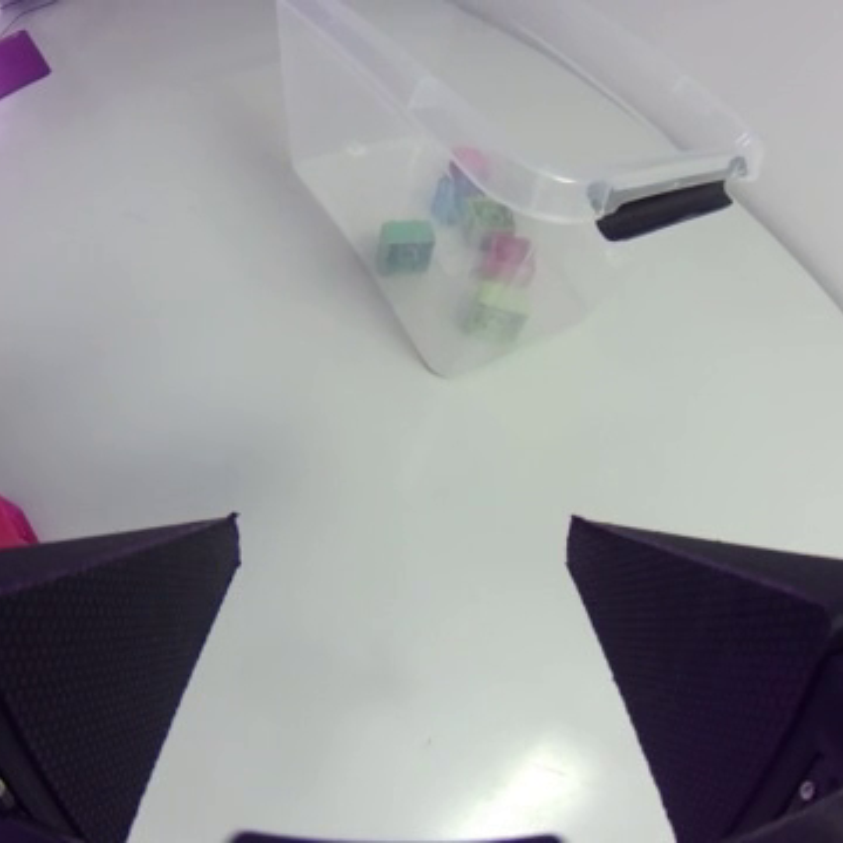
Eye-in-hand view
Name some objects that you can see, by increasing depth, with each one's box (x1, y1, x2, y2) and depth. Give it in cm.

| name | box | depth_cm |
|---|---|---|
| clear plastic container | [276, 0, 761, 377] | 16.0 |
| pink block | [452, 148, 489, 180] | 16.5 |
| green block | [461, 197, 515, 248] | 19.7 |
| pink block | [480, 232, 534, 286] | 20.6 |
| blue block | [431, 176, 461, 225] | 22.0 |
| green block | [464, 281, 529, 342] | 26.0 |
| green block | [377, 220, 436, 276] | 27.6 |

